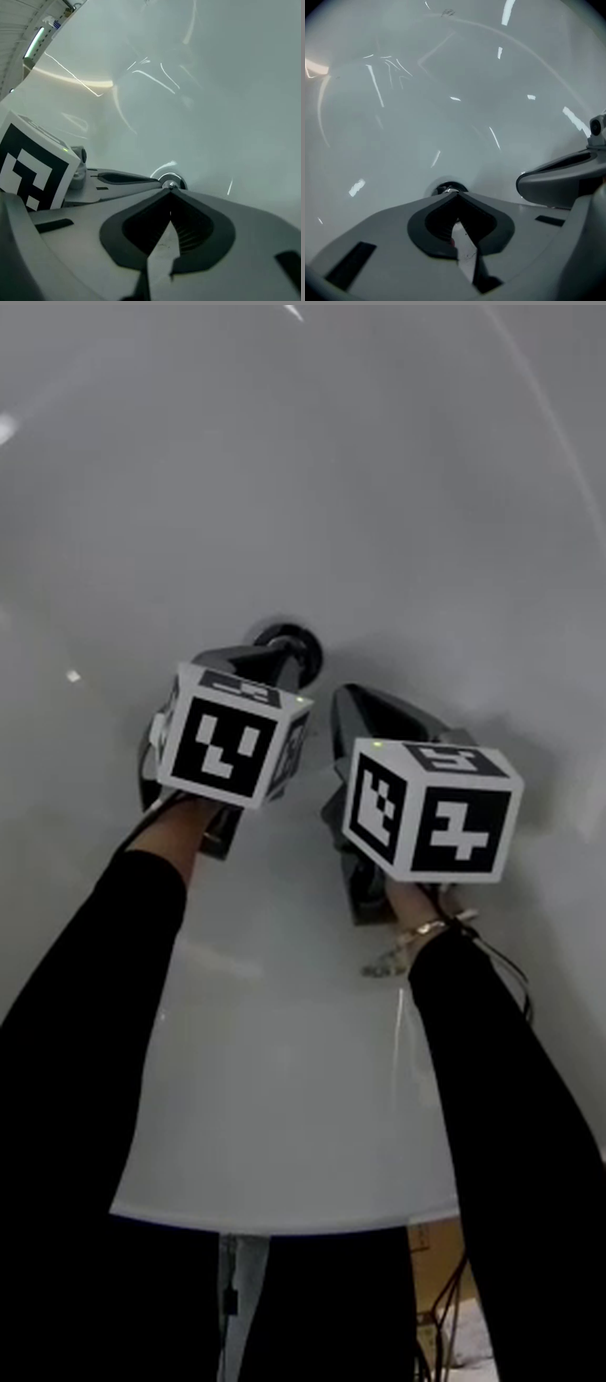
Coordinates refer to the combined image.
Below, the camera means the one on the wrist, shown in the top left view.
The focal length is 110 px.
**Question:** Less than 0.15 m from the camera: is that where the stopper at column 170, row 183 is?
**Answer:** No

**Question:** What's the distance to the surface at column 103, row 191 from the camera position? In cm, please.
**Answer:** Estimated at 12.1 cm.

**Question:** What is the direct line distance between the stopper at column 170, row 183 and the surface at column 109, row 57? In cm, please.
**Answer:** ~70.5 cm

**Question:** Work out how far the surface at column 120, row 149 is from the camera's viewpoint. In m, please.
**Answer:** It's 0.341 m away.

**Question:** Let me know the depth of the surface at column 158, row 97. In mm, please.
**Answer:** Depth: 271 mm.

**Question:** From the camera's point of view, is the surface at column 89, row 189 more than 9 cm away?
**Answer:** Yes

